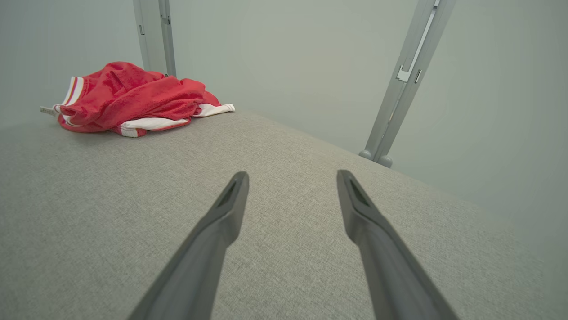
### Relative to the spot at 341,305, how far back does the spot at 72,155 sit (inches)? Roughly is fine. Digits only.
5

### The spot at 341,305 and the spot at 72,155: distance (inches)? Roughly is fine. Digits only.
15

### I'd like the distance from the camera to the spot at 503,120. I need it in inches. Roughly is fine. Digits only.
20

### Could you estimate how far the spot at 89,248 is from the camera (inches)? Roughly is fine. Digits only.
8

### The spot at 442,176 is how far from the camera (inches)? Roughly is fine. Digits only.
25

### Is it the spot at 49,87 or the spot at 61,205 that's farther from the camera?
spot at 49,87

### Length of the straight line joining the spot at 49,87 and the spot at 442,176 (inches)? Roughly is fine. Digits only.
52

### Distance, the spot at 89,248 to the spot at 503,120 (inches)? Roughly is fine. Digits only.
31

